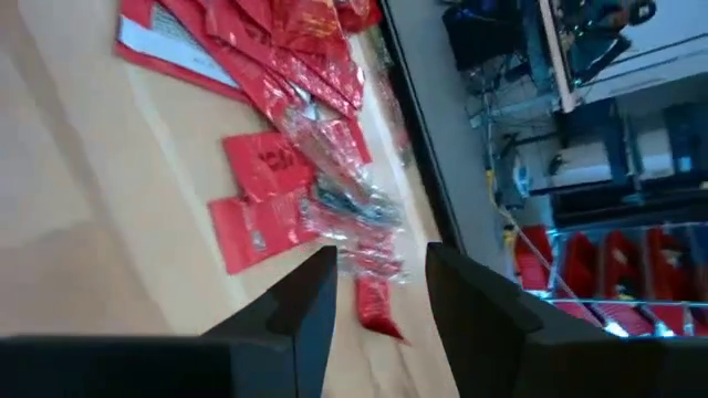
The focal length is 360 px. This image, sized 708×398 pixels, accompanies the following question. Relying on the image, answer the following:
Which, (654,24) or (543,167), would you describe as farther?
(543,167)

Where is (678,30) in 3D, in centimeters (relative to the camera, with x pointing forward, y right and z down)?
(269.5, 246.7, -128.0)

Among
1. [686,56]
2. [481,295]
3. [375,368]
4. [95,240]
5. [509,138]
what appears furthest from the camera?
[509,138]

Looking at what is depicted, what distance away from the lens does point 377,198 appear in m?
0.340

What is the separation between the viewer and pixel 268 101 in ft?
0.846

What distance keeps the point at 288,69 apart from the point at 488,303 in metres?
0.248

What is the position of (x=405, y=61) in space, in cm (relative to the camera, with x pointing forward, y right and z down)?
(39.9, 5.9, -15.4)

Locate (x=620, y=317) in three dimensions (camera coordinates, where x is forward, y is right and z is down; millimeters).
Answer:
(2885, 2173, 964)

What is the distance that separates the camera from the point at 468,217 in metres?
2.818

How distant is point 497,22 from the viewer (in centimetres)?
291.6

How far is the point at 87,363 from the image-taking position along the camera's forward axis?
34 mm

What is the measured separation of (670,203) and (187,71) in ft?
13.701

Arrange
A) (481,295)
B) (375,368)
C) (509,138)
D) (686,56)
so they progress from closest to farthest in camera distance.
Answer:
(481,295)
(375,368)
(686,56)
(509,138)

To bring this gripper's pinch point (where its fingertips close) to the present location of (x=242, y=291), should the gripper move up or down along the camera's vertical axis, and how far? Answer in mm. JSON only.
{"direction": "down", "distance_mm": 40}

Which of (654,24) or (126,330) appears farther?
(654,24)

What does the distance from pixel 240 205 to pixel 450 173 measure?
258.0cm

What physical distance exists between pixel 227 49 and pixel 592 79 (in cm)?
346.7

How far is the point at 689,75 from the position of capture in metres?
2.720

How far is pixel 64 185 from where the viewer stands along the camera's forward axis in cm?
16.5

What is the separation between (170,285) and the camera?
195 mm

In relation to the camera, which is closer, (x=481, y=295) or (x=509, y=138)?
(x=481, y=295)

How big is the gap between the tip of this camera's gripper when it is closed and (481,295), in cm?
4.1

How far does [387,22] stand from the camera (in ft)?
1.265

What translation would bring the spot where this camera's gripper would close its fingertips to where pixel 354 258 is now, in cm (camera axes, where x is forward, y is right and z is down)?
(19.9, -0.9, 3.2)

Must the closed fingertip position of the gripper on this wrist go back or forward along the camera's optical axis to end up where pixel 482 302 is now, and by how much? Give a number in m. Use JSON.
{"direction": "back", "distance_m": 0.039}

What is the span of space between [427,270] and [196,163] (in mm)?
167

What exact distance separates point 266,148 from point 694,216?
13.754ft
